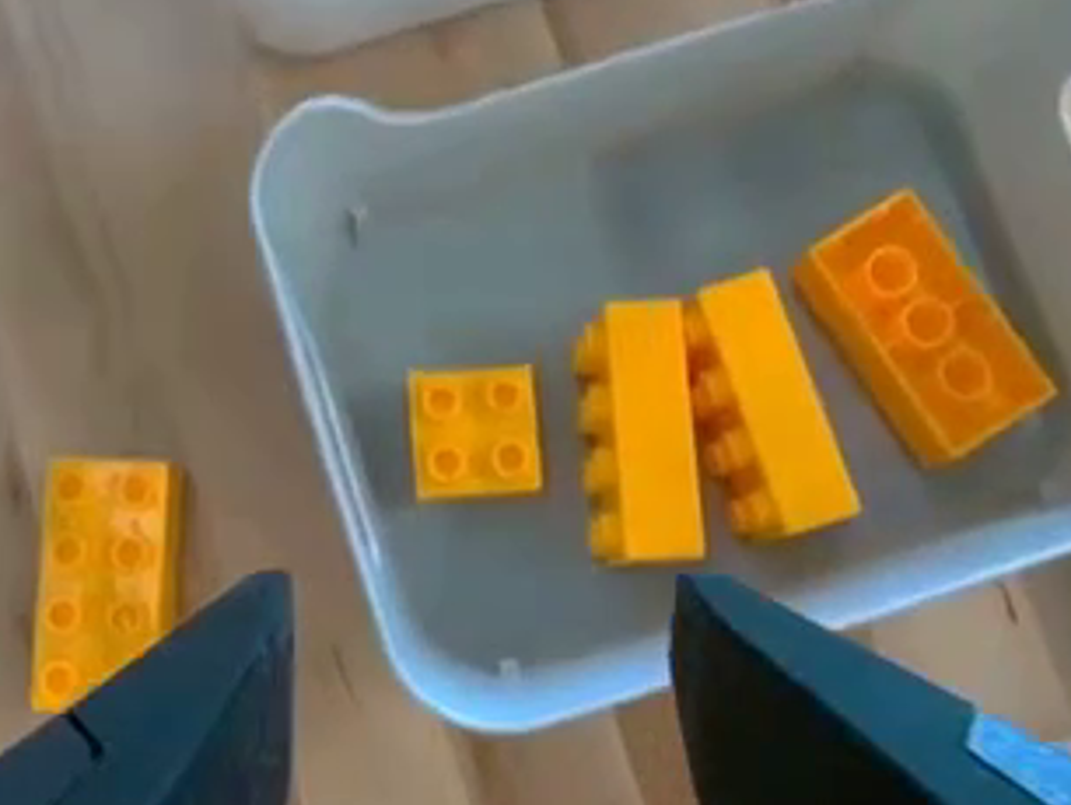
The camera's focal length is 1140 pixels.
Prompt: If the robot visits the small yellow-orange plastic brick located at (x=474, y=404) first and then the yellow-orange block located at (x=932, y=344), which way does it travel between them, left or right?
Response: right

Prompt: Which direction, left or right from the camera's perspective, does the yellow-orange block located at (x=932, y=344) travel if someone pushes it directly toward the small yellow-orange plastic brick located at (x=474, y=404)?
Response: left

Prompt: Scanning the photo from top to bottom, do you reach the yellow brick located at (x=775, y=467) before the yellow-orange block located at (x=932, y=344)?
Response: no

